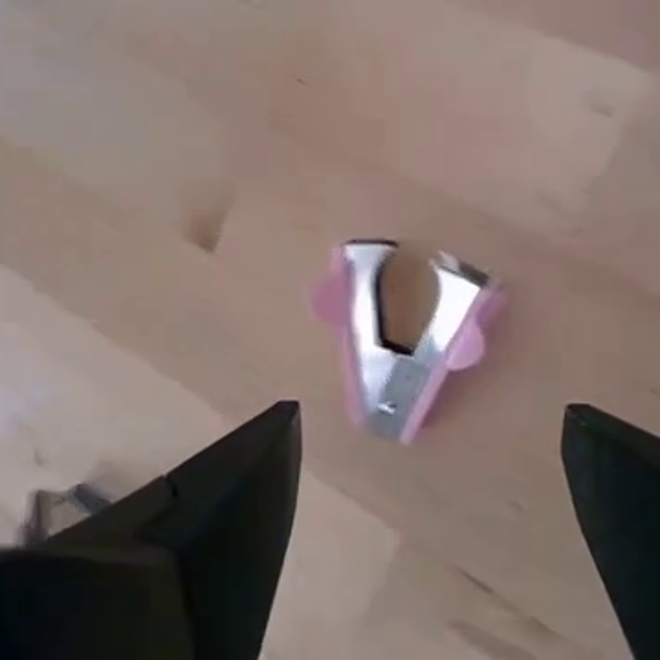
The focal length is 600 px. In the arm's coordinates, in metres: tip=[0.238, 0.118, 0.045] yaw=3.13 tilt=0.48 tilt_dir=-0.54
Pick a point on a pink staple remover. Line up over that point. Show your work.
Pink staple remover: pixel (395, 376)
Where the gripper would land: (508, 370)
Gap right in the image ≈ -0.027 m
Gap up in the image ≈ -0.001 m
Image right, in the arm's axes = (cos(yaw), sin(yaw)) = (cos(3.13), sin(3.13)) = (-1.000, 0.012)
Image up, in the arm's axes = (-sin(yaw), cos(yaw)) = (-0.012, -1.000)
Move = gap right × image right + gap up × image up = -0.027 × (-1.000, 0.012) + (-0.001) × (-0.012, -1.000) = (0.027, 0.001) m
Goal = tip + move = (0.238, 0.118) + (0.027, 0.001) = (0.265, 0.119) m
Length of the move = √(0.027² + 0.001²) = 0.027 m
Already lined up (within 0.02 m)? 0.027 ≥ 0.02, so no
